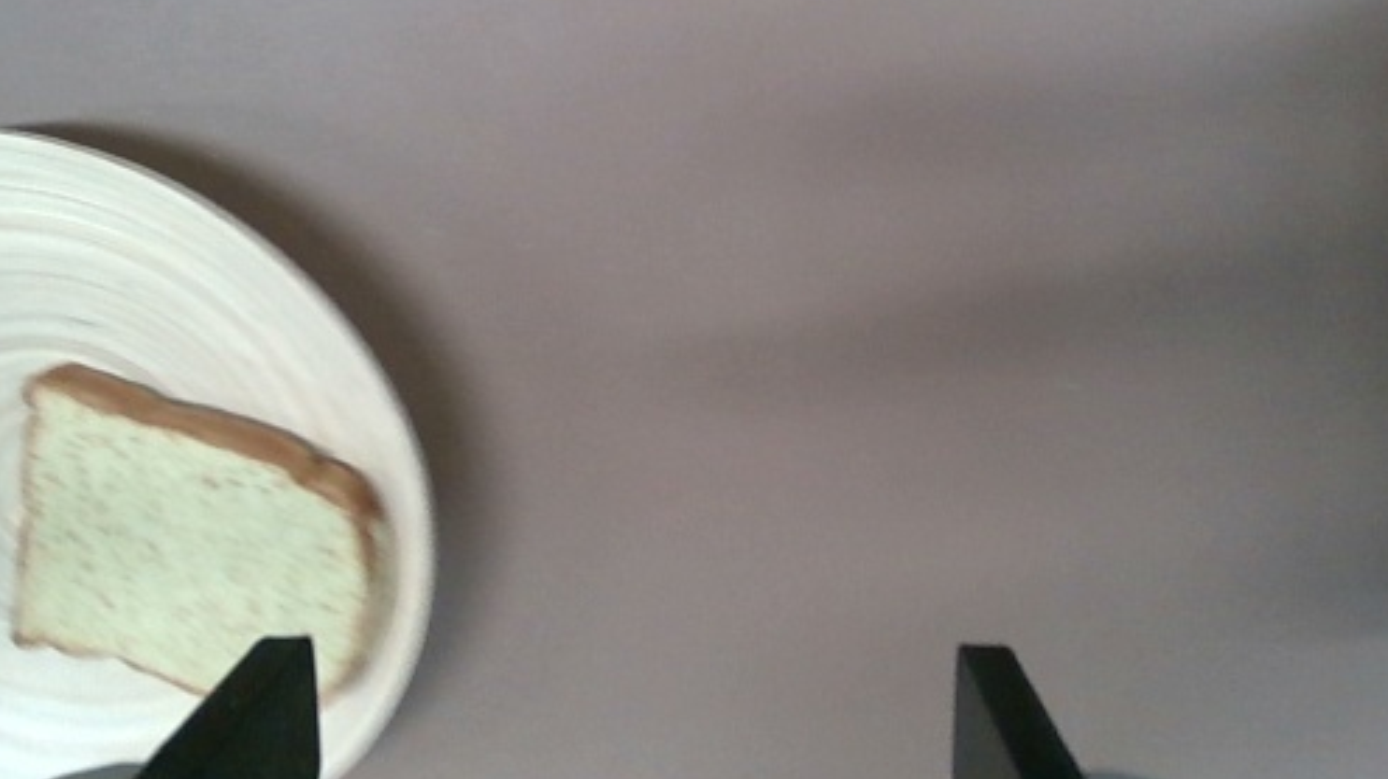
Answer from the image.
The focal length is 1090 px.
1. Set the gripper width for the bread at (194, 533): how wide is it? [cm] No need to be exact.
approximately 14cm
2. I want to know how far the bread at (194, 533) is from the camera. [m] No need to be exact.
approximately 0.41m
